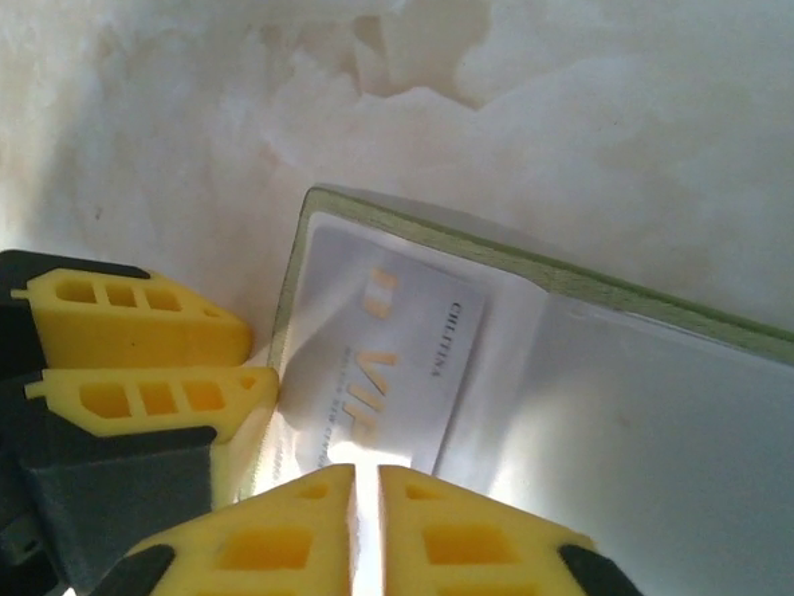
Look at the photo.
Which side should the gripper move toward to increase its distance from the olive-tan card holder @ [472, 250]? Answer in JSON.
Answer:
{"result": "left"}
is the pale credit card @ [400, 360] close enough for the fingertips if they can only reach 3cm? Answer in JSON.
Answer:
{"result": false}
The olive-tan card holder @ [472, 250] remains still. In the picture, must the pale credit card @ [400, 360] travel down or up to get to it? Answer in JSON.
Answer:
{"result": "up"}
